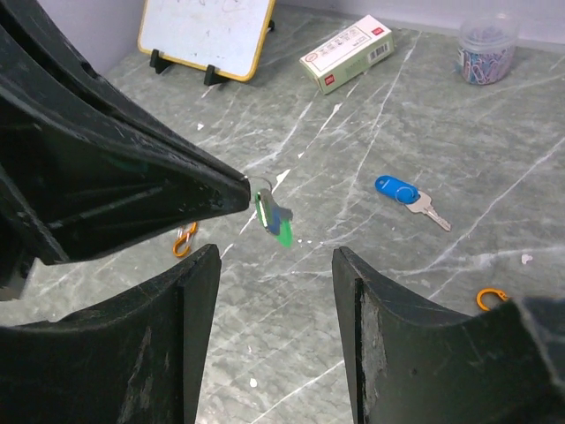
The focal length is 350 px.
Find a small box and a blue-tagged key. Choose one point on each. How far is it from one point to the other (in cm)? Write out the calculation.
Small box: at (365, 43), depth ≈ 44.1 cm
Blue-tagged key: at (389, 185), depth ≈ 37.0 cm
Offset across the image ≈ 18.7 cm
Depth offset = 44.1 − 37.0 = 7.1 cm
Total distance = √(offset across the image² + depth offset²) = √(18.7² + 7.1²) = 20.0 cm
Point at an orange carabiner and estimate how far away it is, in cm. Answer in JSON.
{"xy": [483, 291], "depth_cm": 29.3}
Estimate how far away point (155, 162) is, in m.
0.130
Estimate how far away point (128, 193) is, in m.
0.139
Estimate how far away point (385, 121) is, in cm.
41.9
